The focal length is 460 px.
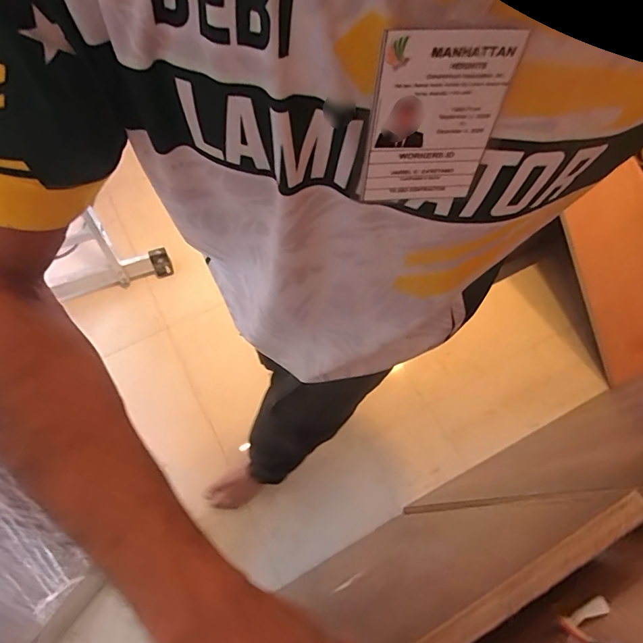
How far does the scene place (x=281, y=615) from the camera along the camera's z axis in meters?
0.28

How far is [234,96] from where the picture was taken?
0.688 feet

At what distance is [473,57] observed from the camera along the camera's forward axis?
0.594 feet

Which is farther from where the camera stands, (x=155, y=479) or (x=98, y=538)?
(x=155, y=479)

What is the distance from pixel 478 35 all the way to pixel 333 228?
13.8cm

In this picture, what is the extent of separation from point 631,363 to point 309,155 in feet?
5.04

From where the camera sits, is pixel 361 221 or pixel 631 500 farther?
pixel 631 500

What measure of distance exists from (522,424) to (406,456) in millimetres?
371

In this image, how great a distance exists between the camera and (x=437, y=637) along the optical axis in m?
0.31

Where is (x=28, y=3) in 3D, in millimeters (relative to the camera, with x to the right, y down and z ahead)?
(-124, -135, 193)

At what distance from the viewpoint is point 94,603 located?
118.8 centimetres

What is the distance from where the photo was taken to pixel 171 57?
0.664 feet

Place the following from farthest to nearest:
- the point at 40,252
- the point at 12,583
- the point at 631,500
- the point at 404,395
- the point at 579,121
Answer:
the point at 404,395 > the point at 12,583 > the point at 631,500 > the point at 40,252 > the point at 579,121

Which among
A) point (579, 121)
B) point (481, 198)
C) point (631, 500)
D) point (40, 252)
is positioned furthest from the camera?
point (631, 500)

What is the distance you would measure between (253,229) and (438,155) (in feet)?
0.53

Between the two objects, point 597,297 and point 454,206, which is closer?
point 454,206

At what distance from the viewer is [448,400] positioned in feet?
4.59

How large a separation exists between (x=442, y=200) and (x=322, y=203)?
6.9 cm

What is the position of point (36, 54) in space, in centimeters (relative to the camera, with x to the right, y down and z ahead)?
(-12.8, -12.0, 20.4)

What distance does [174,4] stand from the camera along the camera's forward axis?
18.4cm

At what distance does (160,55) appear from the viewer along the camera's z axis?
0.662 feet

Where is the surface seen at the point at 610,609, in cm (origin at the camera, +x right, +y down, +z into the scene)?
(19.5, 19.4, 30.7)
